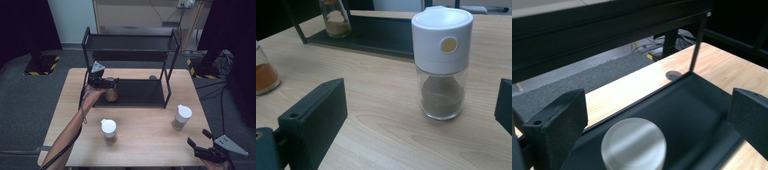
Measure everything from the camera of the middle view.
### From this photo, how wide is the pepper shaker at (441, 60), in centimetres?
About 6.3 cm

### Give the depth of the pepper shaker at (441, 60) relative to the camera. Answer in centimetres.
About 18.9 cm

